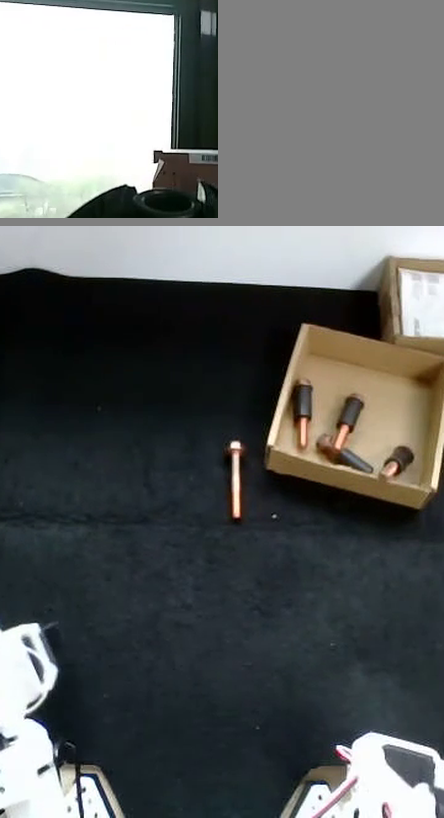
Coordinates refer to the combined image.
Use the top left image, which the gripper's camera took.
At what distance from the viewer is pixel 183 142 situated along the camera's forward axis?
0.930 metres

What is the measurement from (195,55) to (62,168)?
35.3 centimetres

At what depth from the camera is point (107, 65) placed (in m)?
0.961

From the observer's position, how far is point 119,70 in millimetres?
963

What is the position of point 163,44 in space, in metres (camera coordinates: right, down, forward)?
(0.114, -0.136, 0.967)

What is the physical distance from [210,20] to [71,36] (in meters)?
0.279

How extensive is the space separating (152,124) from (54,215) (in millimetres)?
265

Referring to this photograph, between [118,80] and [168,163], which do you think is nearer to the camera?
[168,163]

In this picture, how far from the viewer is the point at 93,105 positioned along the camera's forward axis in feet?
3.142

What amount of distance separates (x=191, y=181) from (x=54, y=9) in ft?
1.617

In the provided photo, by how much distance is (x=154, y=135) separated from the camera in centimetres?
96.1

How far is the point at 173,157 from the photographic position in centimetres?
63.0

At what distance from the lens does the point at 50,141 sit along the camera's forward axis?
0.947 m

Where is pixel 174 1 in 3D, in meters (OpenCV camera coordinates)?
(0.134, -0.221, 0.946)

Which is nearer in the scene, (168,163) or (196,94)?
(168,163)

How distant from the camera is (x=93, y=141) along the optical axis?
953 millimetres
